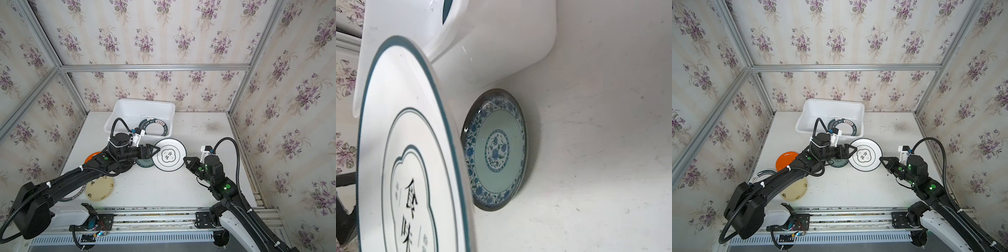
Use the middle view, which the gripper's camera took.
### How far does the camera sit from the teal-patterned plate at pixel x=494, y=152 (cm)? Leave out the unit.
40.5

### How far does the camera sit from pixel x=649, y=56 (cm)? Leave out the unit.
26.0

### How far does the camera sit from pixel x=638, y=195 (cm)? Leave out the unit.
25.4

### How far does the camera sit from pixel x=411, y=194 (cm)? Leave out the unit.
15.5

### How far does the camera sit from pixel x=518, y=95 (cm)? Leave out the unit.
38.7

